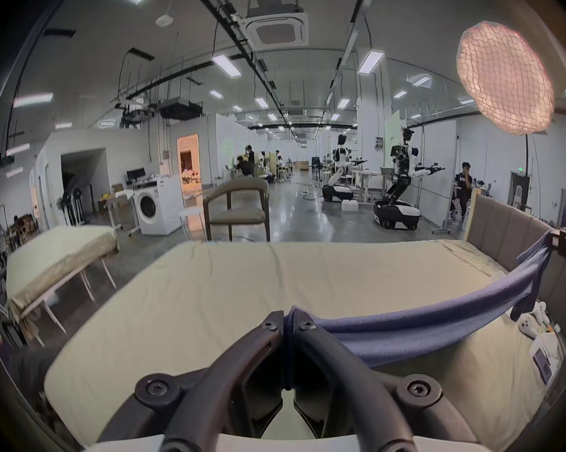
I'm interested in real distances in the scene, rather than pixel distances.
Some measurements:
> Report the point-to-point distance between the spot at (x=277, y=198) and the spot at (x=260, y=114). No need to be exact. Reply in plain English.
About 479 cm.
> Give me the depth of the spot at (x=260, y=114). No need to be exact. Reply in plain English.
Estimated at 700 cm.
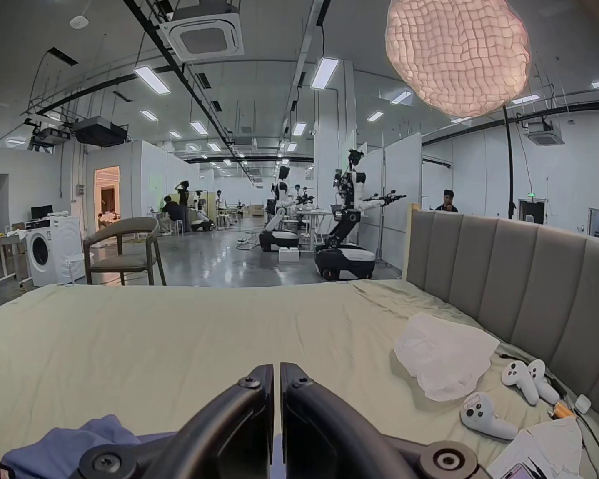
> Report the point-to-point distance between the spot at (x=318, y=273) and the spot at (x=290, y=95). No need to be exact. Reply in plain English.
About 580 cm.
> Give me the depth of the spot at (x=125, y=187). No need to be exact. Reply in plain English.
Estimated at 592 cm.
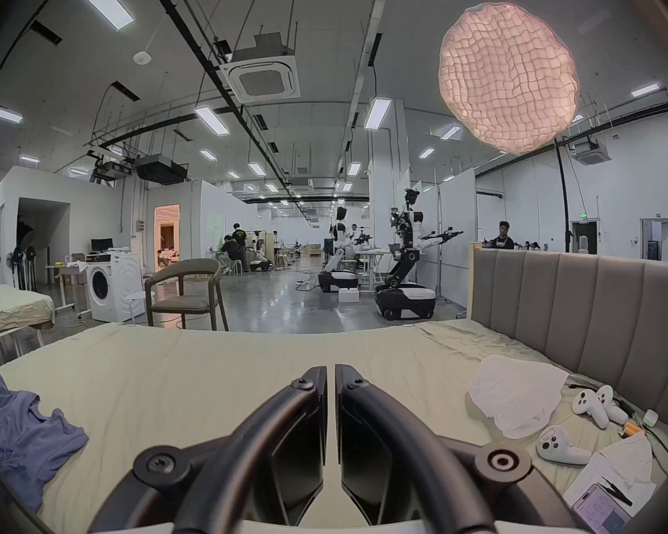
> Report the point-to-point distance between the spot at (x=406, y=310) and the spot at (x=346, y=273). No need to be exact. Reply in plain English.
About 180 cm.
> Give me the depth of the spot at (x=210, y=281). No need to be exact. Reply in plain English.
Estimated at 153 cm.
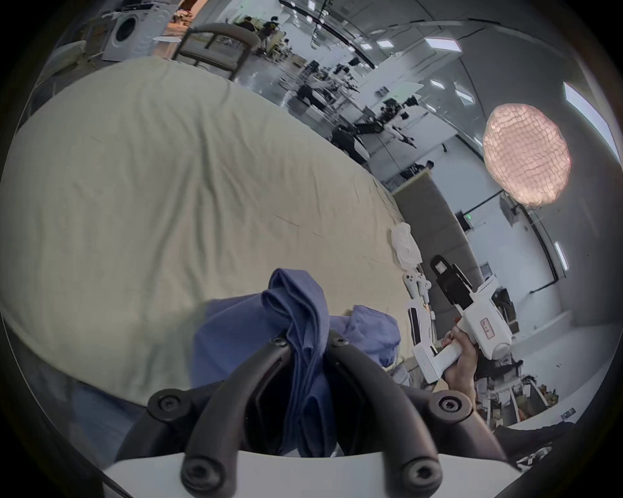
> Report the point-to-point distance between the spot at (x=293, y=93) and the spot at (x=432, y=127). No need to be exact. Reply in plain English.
About 291 cm.
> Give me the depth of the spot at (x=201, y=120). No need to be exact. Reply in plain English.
Estimated at 37 cm.
